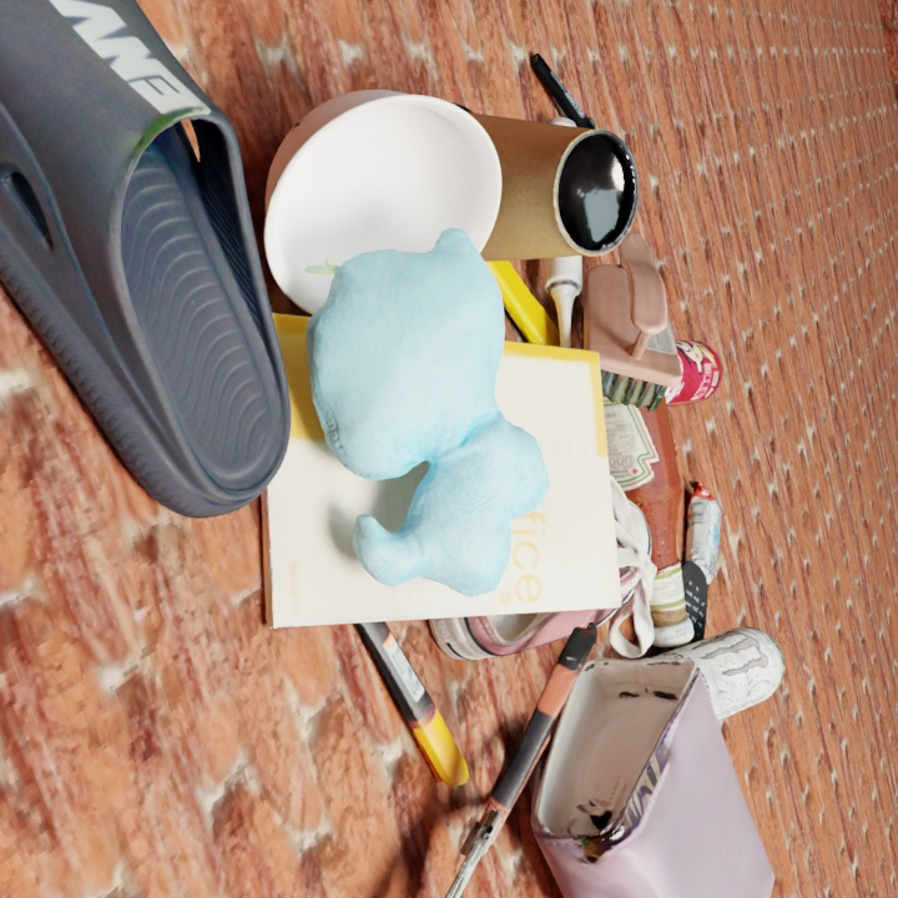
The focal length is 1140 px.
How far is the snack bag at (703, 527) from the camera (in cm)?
96.6
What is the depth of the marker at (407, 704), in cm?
57.7
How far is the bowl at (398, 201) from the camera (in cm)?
54.4
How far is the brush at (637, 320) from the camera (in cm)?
77.0
